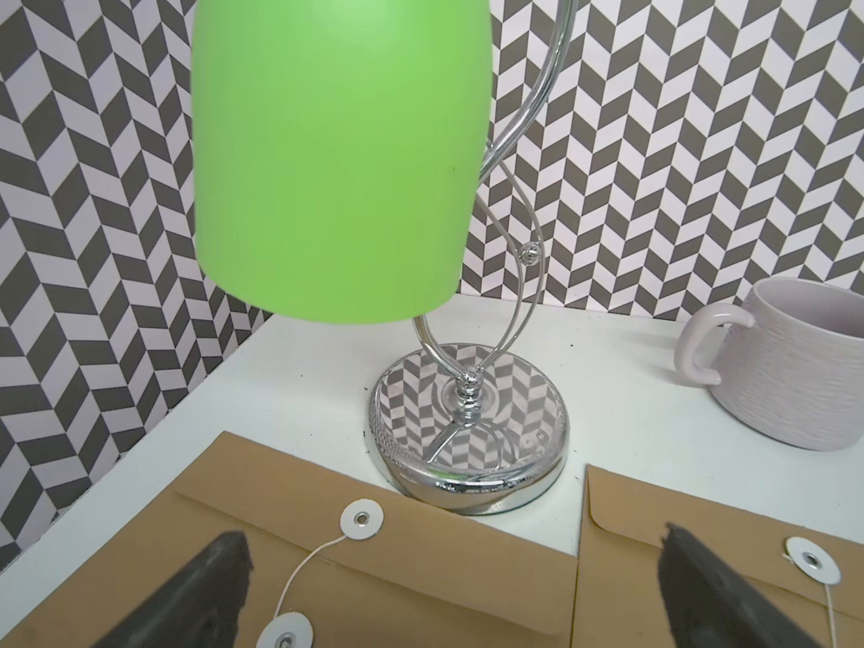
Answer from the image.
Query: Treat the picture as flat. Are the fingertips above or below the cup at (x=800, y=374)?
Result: below
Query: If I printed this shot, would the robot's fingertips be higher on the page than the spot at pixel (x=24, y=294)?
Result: no
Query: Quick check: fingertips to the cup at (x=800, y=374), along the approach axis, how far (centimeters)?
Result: 18.3 centimeters
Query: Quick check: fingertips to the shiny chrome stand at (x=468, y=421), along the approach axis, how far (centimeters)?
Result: 17.2 centimeters
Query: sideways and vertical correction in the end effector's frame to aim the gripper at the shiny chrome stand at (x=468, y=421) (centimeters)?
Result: 2.6 centimeters to the right, then 12.0 centimeters down
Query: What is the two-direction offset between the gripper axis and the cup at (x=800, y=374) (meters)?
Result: 0.262 meters to the right, then 0.088 meters down
